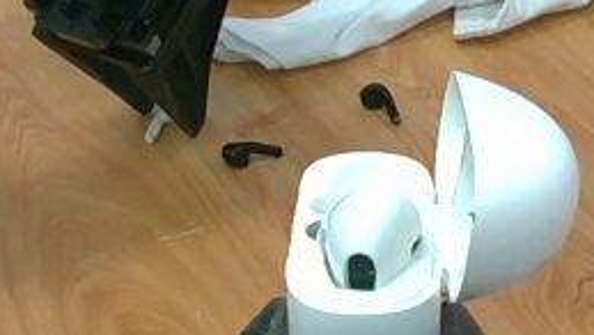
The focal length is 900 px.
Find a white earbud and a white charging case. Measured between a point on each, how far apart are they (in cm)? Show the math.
White earbud: at (372, 235), depth ≈ 11.4 cm
White charging case: at (498, 203), depth ≈ 10.8 cm
Offset in the image plane ≈ 1.6 cm
Depth offset = 11.4 - 10.8 = 0.6 cm
Straight-line distance = √(offset in the image plane² + depth offset²) = √(1.6² + 0.6²) = 1.7 cm
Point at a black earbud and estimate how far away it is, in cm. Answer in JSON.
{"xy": [377, 97], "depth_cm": 52.4}
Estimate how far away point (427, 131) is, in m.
0.514
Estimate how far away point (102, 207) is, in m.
0.451
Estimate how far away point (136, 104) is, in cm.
49.1
